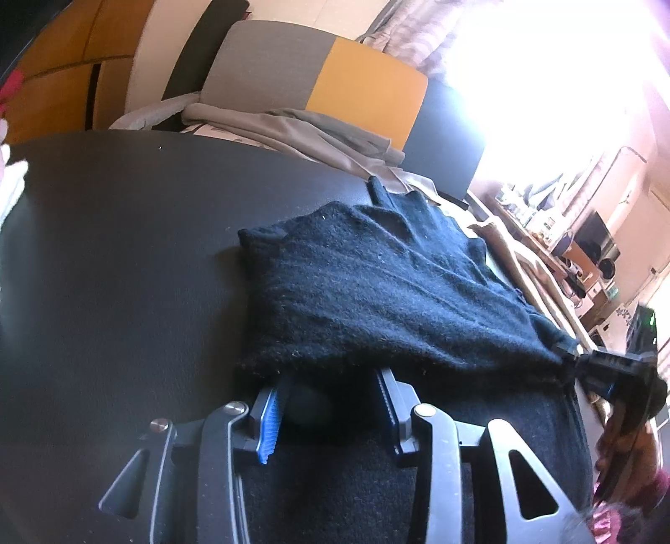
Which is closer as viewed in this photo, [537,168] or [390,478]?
[390,478]

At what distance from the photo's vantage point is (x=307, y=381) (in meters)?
0.11

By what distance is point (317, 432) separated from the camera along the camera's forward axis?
0.369 ft

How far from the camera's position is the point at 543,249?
1.07m

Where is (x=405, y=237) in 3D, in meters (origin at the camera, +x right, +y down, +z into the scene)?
(0.078, -0.055, 0.258)

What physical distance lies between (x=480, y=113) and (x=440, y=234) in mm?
949

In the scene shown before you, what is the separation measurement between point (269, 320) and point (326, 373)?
0.03m

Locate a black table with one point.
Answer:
[104, 251]

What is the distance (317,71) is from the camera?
640 mm

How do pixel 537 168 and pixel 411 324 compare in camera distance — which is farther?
pixel 537 168

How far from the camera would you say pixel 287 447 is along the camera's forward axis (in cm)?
10.3

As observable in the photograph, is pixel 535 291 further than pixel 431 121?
No

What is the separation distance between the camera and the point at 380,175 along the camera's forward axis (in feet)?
2.36

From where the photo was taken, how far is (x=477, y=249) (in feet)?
1.09

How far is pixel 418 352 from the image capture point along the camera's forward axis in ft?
0.38

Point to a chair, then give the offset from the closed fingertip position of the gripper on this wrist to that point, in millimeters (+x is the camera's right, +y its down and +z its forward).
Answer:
[335, 79], offset (13, -753, 534)

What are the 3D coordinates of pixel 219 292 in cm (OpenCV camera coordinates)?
(-7.0, 0.2, 15.1)

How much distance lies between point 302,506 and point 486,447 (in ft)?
0.26

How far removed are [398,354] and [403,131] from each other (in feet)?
3.12
